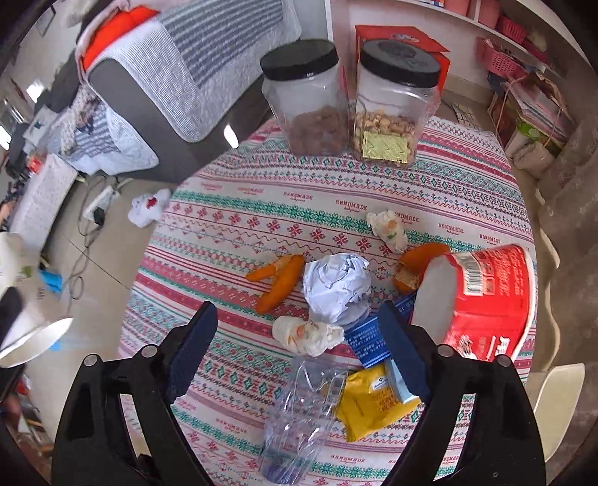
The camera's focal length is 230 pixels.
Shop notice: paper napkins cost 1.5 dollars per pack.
<question>How far from the camera would you say the crushed bottle at column 299, row 411 is in mm?</question>
<answer>217</answer>
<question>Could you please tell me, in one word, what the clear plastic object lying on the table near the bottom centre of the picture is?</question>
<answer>Bottle</answer>
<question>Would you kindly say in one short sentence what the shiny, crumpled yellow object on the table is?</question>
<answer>It is a crumpled yellow packet.</answer>
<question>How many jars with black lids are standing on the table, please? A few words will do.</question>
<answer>Two jars</answer>
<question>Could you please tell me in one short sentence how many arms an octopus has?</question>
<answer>An octopus has eight arms.</answer>
<question>Measure how much further back the smaller tissue wad at column 387, row 230 is relative to the blue packet at column 368, row 340. Answer in mm.</question>
<answer>74</answer>
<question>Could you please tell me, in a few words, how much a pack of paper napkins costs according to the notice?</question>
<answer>1.5 dollars per pack</answer>
